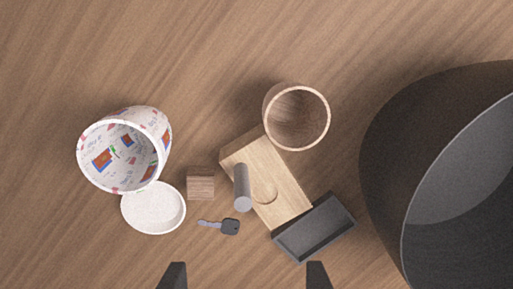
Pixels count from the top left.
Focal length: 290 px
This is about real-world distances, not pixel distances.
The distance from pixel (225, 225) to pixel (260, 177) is 10.0 cm.
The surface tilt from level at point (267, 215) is 0 degrees.
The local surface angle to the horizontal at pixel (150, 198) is 0 degrees.
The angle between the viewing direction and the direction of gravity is 22 degrees.
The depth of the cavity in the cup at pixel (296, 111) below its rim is 6.2 cm.
